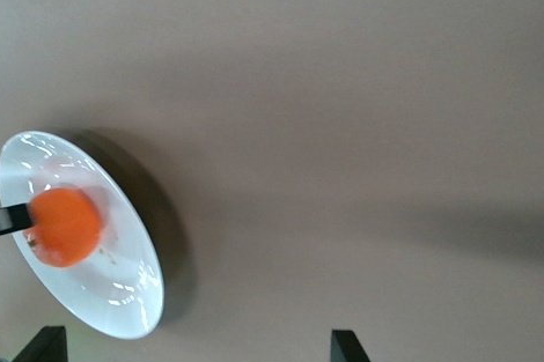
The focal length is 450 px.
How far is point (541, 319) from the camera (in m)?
0.25
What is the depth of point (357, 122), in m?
0.26
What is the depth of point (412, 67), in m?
0.23
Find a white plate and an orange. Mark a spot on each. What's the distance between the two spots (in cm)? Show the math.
White plate: at (115, 290), depth ≈ 45.6 cm
Orange: at (63, 237), depth ≈ 39.3 cm
Gap in the image plane ≈ 6.9 cm
Depth gap = 45.6 - 39.3 = 6.3 cm
Straight-line distance = √(gap in the image plane² + depth gap²) = √(6.9² + 6.3²) = 9.3 cm
